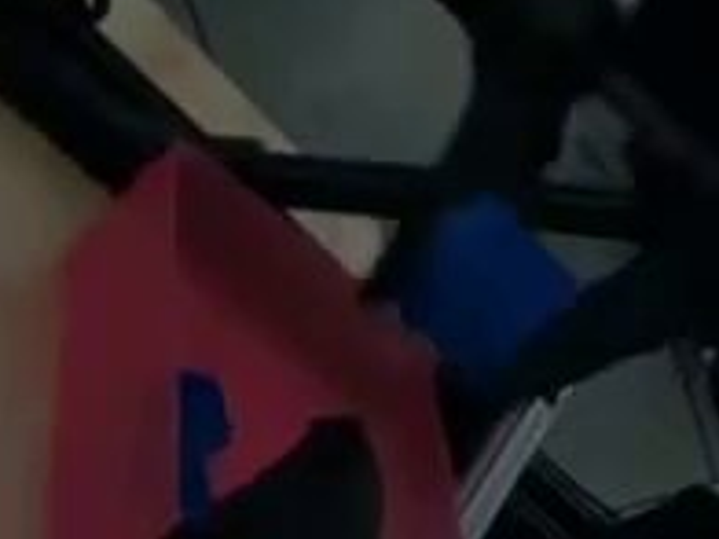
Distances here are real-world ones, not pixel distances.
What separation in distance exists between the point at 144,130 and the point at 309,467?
1.628 feet

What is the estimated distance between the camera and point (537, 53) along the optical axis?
266 millimetres

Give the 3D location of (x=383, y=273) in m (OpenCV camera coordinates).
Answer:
(0.006, 0.001, 0.284)

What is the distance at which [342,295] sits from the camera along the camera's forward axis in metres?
0.587

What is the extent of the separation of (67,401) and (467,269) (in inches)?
9.35

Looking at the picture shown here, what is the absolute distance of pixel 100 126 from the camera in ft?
1.834

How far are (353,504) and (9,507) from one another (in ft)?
1.177

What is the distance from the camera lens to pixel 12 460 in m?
0.437

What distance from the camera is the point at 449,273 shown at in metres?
0.273

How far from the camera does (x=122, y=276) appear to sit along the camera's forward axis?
479 millimetres

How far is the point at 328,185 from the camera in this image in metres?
0.574

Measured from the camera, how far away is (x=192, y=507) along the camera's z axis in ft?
1.534

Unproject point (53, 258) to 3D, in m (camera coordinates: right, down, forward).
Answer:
(-0.125, -0.005, 0.514)

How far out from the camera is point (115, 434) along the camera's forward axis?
429 mm

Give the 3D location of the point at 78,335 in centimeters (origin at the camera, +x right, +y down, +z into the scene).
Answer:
(-10.7, 2.6, 48.2)

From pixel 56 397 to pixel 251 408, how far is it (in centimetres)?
12.0
